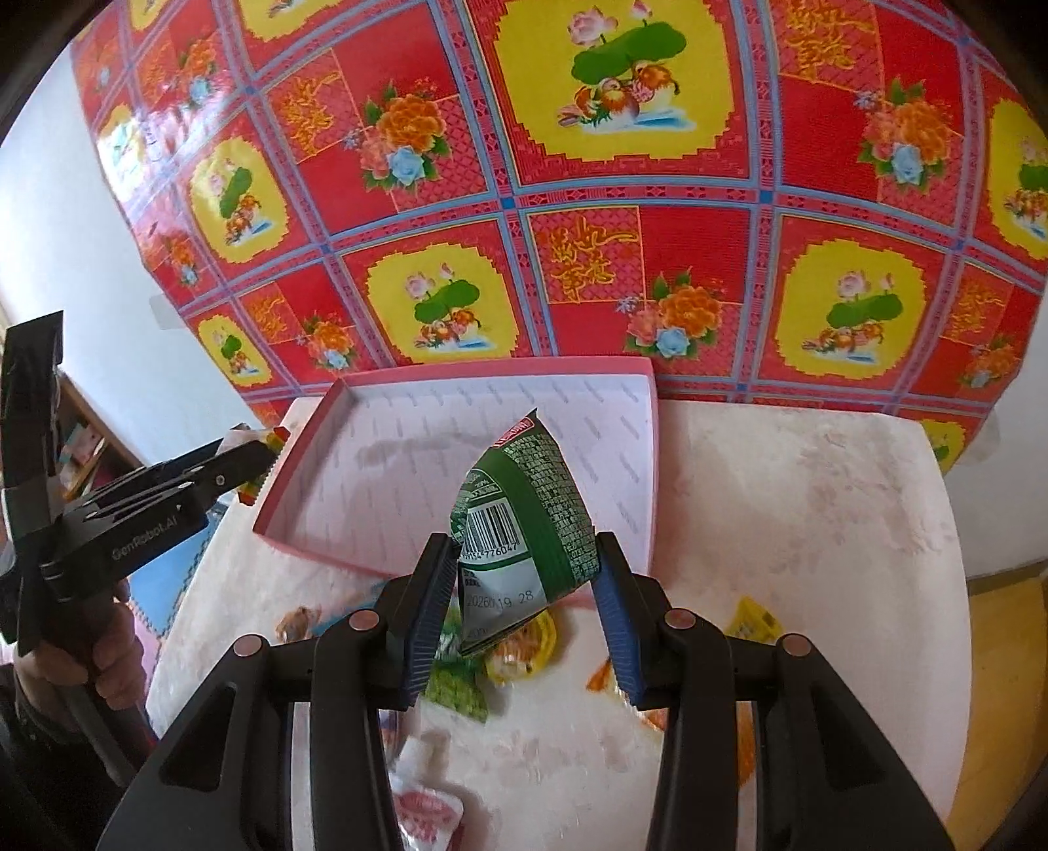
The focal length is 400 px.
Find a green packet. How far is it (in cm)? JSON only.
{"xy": [522, 524], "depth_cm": 10.2}
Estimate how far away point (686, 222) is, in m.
0.189
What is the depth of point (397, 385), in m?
0.346
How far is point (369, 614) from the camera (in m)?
0.077
